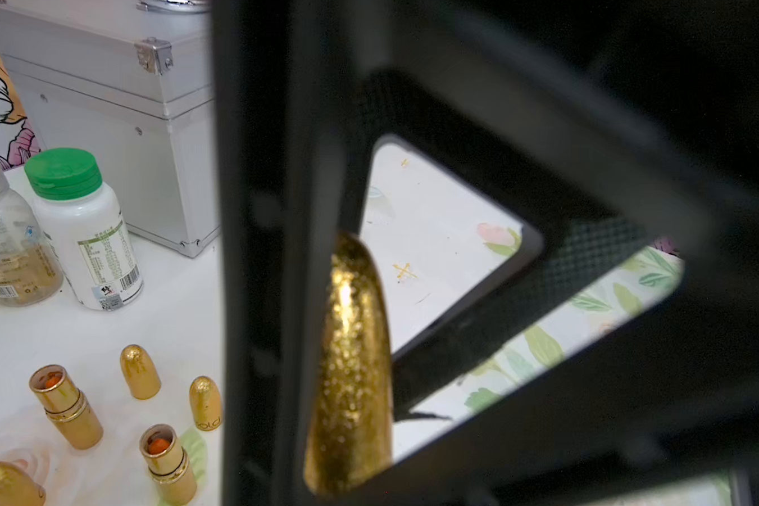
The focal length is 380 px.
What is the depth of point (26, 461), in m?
0.228
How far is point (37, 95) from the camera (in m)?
0.310
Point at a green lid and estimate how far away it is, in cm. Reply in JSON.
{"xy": [62, 171], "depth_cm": 24.2}
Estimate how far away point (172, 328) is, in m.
0.305
